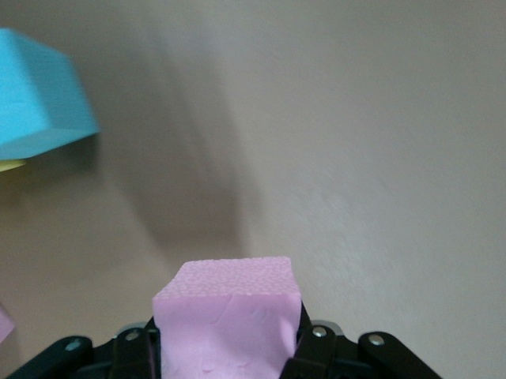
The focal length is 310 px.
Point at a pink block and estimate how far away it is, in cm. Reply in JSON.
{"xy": [227, 313], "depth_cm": 11.5}
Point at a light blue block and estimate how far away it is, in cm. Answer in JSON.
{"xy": [46, 114], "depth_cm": 18.1}
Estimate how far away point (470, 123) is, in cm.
23.6
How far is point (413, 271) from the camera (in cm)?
25.3
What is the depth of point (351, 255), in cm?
25.0
